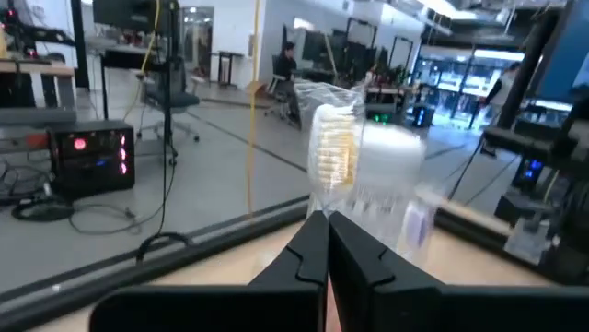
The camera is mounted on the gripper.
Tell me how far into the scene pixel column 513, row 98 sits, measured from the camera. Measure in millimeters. Approximately 972mm.
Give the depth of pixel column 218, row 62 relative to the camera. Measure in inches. Approximately 213.4in.
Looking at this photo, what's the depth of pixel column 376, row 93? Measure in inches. Approximately 183.4in.
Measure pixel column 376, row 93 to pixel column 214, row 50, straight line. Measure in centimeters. Approximately 293.8cm.
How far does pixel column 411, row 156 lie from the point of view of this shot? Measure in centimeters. Approximately 26.3cm.
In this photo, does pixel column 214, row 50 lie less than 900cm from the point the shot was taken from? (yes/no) Yes.
